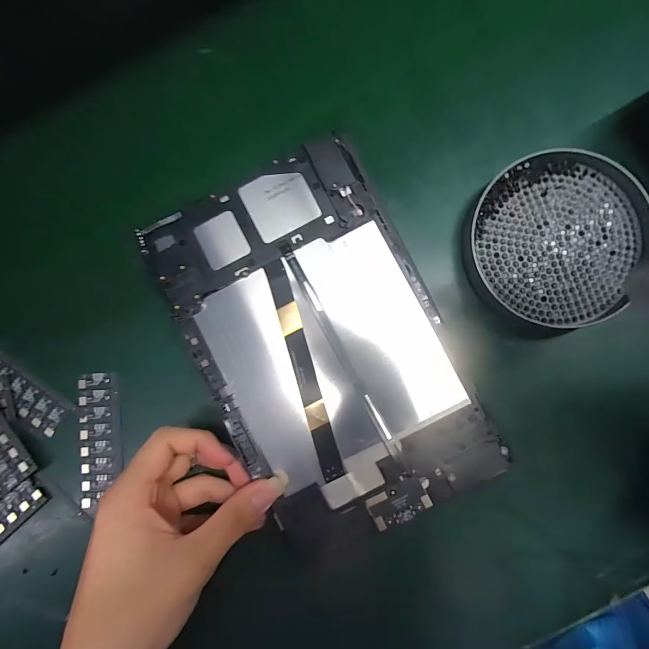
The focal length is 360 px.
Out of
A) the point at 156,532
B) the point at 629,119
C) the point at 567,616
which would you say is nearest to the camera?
the point at 156,532

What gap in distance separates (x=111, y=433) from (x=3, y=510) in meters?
0.097

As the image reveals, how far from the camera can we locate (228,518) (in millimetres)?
205

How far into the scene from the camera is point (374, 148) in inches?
11.12

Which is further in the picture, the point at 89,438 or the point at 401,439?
the point at 89,438

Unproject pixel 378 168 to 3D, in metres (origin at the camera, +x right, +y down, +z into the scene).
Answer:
(0.040, -0.115, 0.278)

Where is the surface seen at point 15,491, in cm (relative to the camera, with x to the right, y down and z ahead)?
(-22.6, 12.2, 25.4)

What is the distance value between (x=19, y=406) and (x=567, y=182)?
425 mm

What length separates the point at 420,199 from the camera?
0.894ft

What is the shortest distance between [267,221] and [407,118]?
141 millimetres

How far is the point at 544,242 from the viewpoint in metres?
0.253

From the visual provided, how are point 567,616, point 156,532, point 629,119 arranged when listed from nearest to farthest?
point 156,532 → point 567,616 → point 629,119

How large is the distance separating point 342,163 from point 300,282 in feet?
0.268

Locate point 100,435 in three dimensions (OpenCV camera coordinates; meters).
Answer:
(-0.166, 0.082, 0.260)

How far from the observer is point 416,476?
0.222 meters

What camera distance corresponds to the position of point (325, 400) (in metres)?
0.231

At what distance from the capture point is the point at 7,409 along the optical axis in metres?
0.264

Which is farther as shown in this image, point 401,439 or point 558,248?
point 558,248

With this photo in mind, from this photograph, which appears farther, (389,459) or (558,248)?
(558,248)

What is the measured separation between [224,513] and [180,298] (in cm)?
13.8

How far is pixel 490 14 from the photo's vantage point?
307 mm

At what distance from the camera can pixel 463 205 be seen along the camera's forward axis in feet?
0.883
